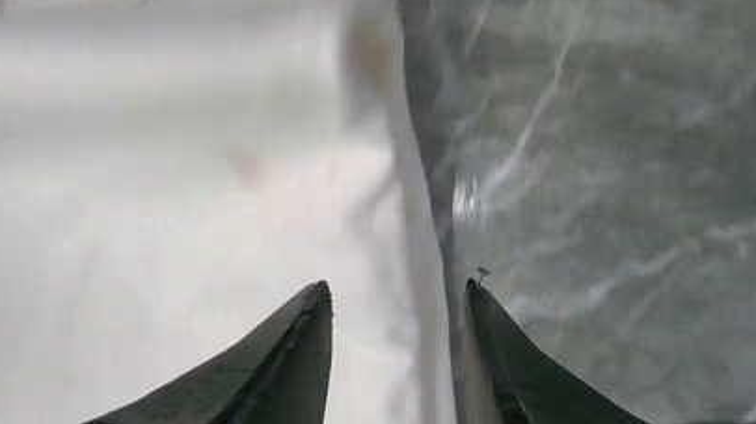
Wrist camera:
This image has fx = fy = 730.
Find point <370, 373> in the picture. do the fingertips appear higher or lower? Higher.
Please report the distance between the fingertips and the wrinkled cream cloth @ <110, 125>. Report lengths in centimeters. 10.8 centimetres.
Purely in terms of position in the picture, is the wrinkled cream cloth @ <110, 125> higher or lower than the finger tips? Higher.
